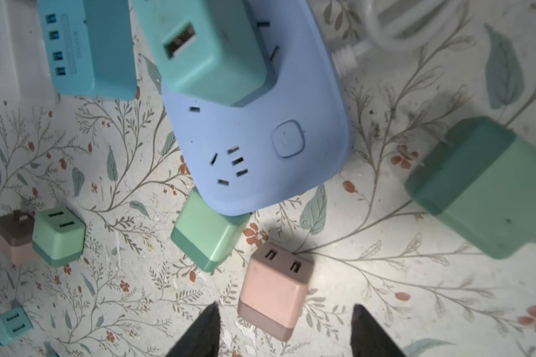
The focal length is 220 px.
Q1. Someone says the light blue square socket block at column 86, row 27 is farther from the camera than the teal plastic charger plug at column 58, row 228. Are they right?
A1. no

Q2. Fill the blank with left or right so the sentence is incorrect for the camera view: 'The gripper is not to the ___ of the teal plastic charger plug.'
A2. right

Q3. Would the light blue square socket block at column 86, row 27 have a smaller row number than the teal plastic charger plug in an image array where row 0 is the top?
A3. yes

